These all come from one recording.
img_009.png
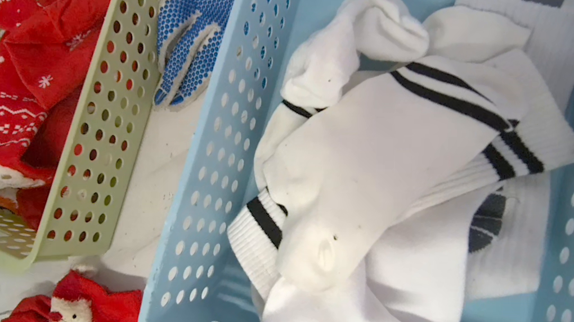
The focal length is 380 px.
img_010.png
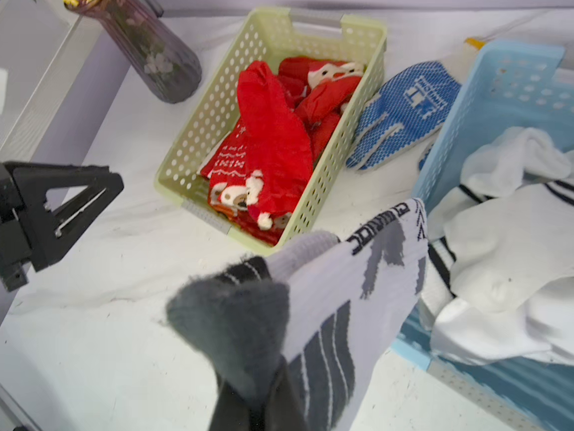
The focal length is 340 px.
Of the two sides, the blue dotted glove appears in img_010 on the right.
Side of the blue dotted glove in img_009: left.
